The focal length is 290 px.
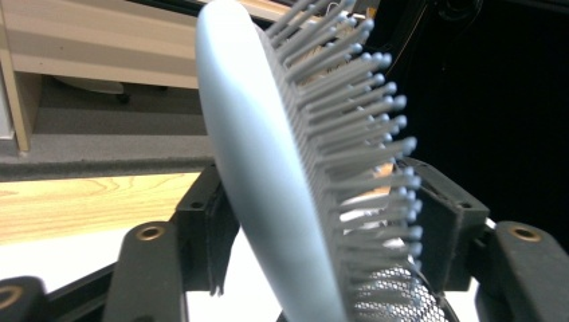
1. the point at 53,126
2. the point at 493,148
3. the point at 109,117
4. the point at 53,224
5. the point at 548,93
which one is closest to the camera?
the point at 53,224

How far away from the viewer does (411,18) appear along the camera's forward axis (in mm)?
1157

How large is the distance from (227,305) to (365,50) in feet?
4.10

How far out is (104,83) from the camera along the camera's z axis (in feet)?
4.96

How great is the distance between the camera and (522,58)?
3.296 feet

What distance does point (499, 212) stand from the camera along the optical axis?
108.2cm

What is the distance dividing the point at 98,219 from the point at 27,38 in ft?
3.42

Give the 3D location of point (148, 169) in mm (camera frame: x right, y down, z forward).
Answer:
(-586, 41, 1252)

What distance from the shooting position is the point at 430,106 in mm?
1315

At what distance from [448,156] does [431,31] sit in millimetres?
534

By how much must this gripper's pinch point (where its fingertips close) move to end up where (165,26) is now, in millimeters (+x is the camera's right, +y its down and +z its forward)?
(-453, -509, 968)

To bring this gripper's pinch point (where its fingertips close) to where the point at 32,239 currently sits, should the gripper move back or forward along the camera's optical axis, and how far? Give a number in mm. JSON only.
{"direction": "forward", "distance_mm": 119}

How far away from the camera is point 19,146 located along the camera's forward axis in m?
1.09

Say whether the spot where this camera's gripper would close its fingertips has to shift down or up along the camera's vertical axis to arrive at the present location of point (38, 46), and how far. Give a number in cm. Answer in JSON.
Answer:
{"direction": "up", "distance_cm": 38.5}

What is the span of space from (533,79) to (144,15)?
1.37m

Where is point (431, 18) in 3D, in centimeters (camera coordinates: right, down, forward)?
(60.3, -58.2, 117.8)

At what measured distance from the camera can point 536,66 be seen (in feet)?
3.18

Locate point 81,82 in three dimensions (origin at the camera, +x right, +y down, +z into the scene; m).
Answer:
(-1.029, -0.395, 1.463)

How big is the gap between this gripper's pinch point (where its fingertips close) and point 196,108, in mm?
1825

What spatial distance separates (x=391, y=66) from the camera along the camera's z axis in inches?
49.11

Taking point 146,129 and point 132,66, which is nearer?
point 132,66

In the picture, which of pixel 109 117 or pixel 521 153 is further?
pixel 109 117

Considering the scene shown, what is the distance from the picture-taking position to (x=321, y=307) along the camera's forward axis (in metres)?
0.07

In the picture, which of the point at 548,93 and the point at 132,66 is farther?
the point at 132,66

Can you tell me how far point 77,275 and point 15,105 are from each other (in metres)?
1.17

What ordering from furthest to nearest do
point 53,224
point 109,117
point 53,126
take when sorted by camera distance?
point 109,117
point 53,126
point 53,224

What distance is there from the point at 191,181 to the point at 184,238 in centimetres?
28.1
